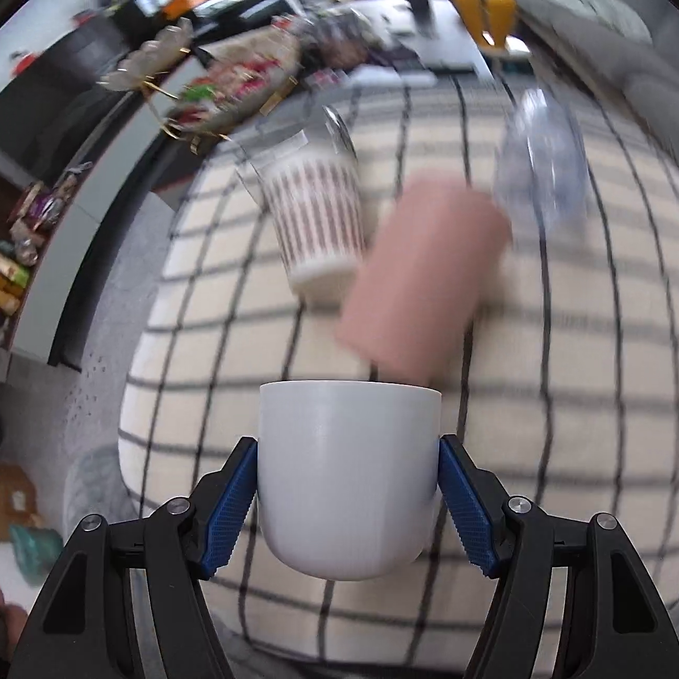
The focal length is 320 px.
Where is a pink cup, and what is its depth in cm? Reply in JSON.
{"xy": [422, 266], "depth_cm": 14.4}
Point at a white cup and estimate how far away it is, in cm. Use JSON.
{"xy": [347, 480], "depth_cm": 8.6}
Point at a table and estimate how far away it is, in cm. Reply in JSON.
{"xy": [604, 418], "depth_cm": 15.1}
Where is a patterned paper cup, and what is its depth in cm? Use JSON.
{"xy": [316, 219], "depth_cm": 17.6}
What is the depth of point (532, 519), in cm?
6.4
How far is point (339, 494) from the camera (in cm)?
8.5
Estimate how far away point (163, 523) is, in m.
0.062
